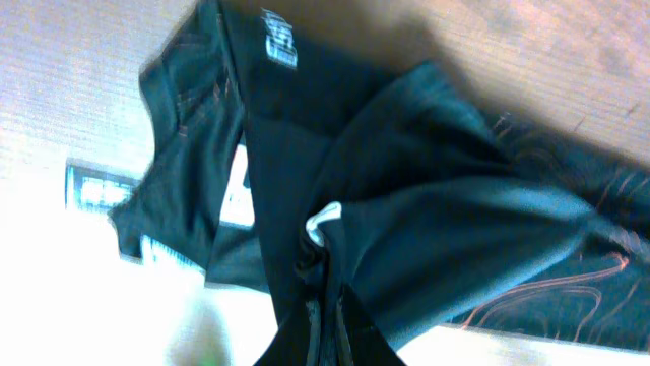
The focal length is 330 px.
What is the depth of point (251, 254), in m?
0.218
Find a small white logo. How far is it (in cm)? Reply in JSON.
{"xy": [280, 50], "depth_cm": 17.6}
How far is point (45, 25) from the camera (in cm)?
16.3
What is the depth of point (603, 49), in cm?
20.7
